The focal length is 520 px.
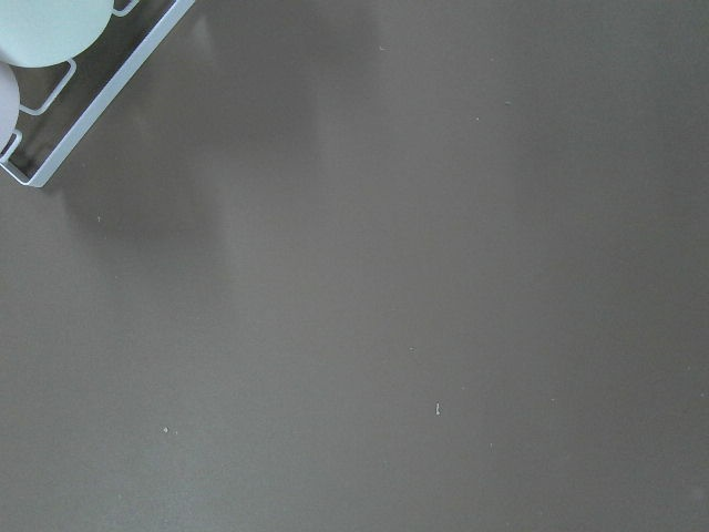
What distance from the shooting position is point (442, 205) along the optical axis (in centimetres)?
34.2

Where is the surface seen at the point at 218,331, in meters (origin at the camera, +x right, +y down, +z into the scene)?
(-0.093, 0.043, 0.353)

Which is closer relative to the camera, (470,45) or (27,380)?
(470,45)

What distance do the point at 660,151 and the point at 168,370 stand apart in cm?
35.9

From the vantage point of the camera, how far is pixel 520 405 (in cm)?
34.4

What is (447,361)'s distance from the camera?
346 mm

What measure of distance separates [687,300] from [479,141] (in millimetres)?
171

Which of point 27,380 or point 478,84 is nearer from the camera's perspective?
point 478,84

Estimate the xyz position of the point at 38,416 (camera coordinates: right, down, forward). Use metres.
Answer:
(-0.223, 0.104, 0.362)

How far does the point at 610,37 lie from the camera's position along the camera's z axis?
0.333 m

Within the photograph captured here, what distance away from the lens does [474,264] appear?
0.342 m

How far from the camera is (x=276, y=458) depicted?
0.354 metres

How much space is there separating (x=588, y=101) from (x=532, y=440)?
22.6 centimetres

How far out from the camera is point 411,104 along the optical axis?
1.119 feet

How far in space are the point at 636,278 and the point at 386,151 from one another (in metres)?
0.184

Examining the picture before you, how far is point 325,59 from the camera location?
343mm

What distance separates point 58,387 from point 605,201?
0.394 m

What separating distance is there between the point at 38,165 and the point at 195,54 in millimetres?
133

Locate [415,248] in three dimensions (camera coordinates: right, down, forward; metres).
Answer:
(0.041, -0.014, 0.344)

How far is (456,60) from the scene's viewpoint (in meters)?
0.338
